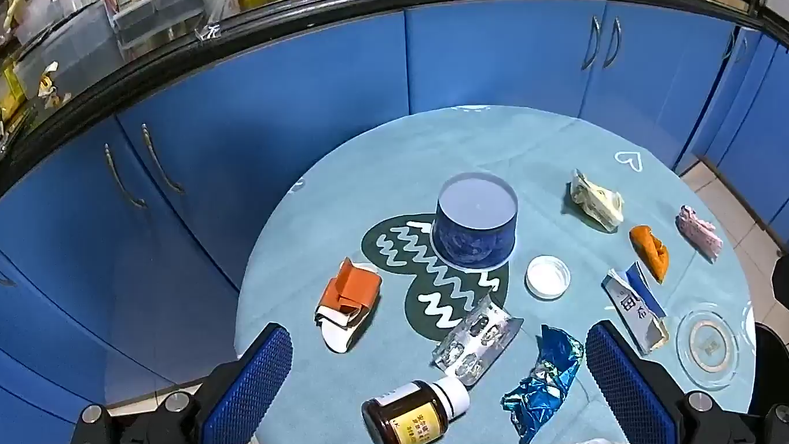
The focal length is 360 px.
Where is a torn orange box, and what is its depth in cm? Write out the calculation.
Location: (347, 307)
Edges: (323, 339), (368, 268)
Apparent span = sqrt((368 - 323)^2 + (339 - 268)^2) = 84 px
Real span ≈ 7.0 cm
Depth = focal length * real span / apparent span = 360 * 7.0 / 84 = 30.0 cm
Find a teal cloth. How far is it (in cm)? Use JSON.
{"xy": [555, 137], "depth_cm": 45.8}
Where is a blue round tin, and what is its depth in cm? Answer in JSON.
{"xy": [477, 223], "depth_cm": 29.6}
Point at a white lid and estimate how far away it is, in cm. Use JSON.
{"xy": [549, 277], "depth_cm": 31.7}
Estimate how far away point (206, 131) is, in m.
0.359
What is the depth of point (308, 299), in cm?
30.8
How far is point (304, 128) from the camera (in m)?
0.433
